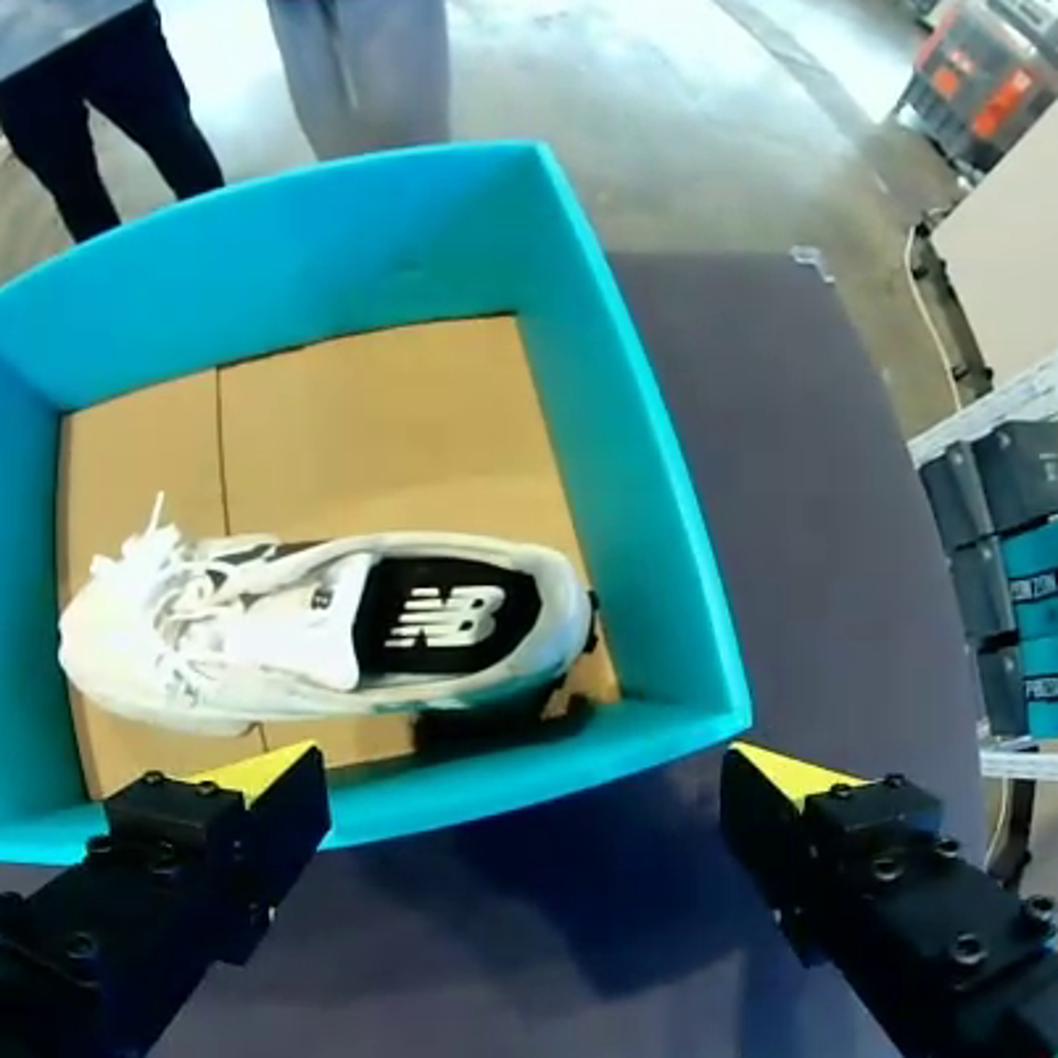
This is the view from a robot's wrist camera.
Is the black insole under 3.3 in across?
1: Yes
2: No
1
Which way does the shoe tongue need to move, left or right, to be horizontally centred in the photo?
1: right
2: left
1
